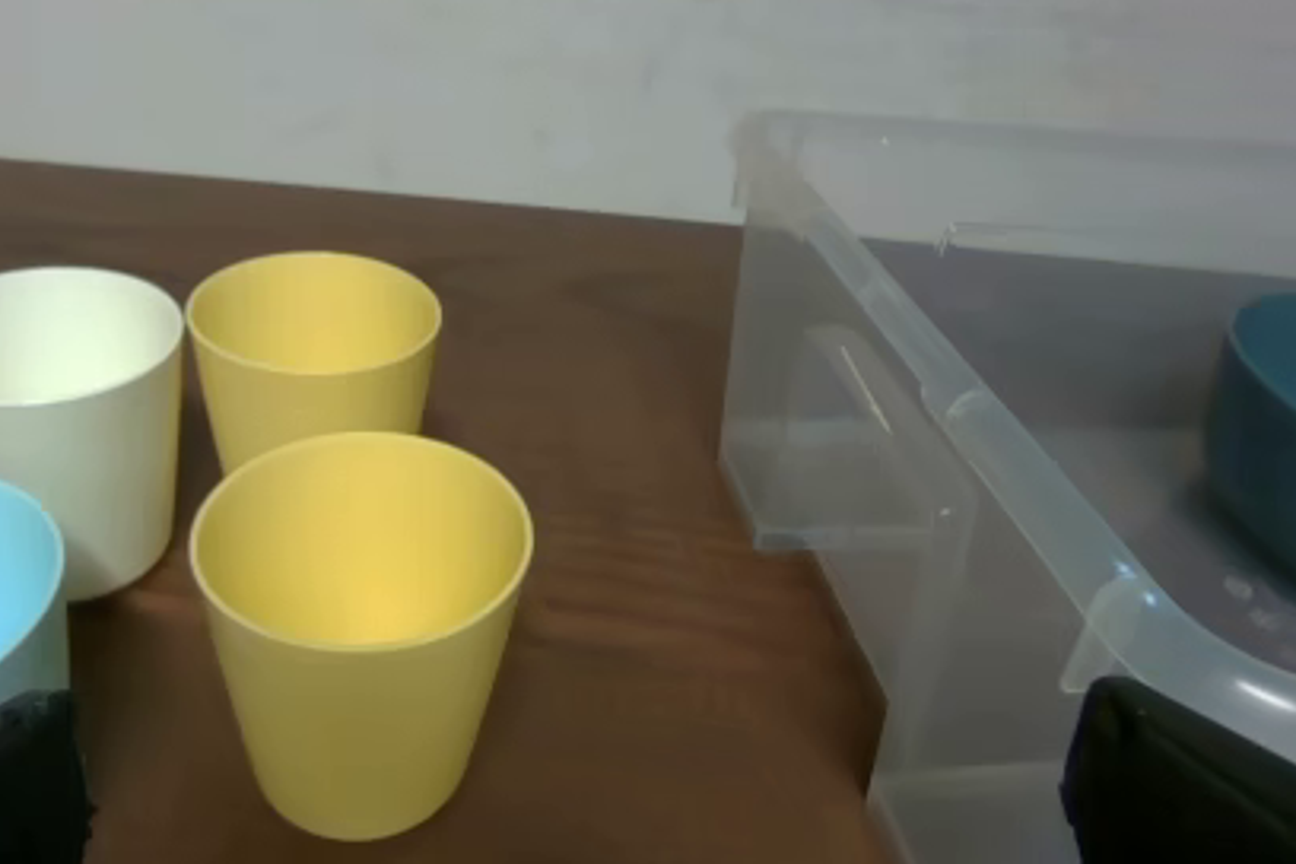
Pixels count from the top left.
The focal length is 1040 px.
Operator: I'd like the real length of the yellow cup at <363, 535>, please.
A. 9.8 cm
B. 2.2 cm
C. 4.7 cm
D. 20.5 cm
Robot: A. 9.8 cm
